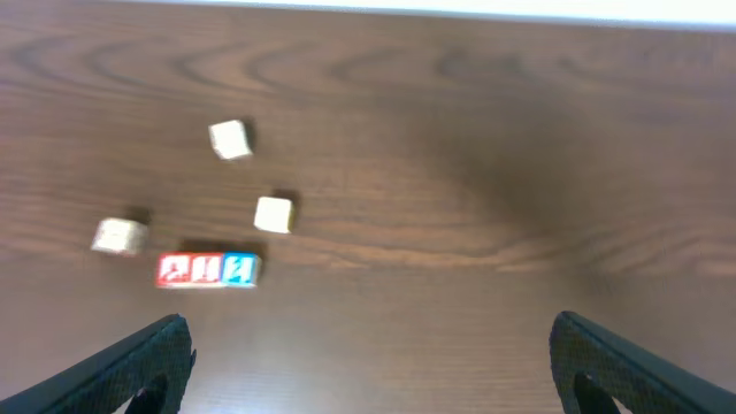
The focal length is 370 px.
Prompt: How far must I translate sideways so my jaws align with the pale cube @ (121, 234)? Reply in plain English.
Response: Relative to the jaws, the side-to-side position of the pale cube @ (121, 234) is 24.6 centimetres to the left.

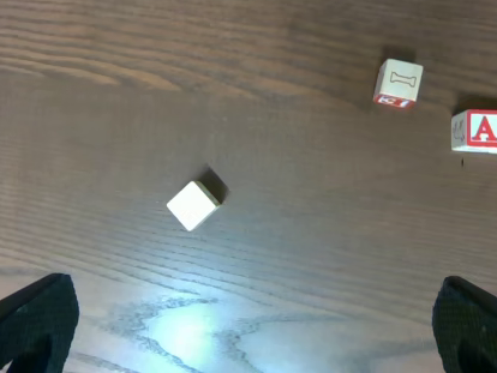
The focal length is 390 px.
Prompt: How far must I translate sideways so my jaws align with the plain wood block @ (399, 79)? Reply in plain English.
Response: Relative to the jaws, the side-to-side position of the plain wood block @ (399, 79) is 11.9 centimetres to the right.

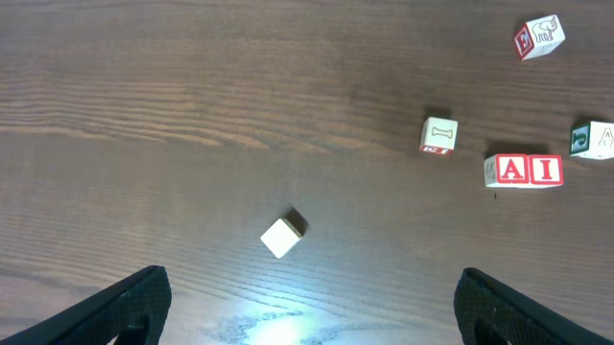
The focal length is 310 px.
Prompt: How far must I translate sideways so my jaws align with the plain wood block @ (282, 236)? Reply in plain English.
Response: Relative to the jaws, the side-to-side position of the plain wood block @ (282, 236) is 2.8 centimetres to the left.

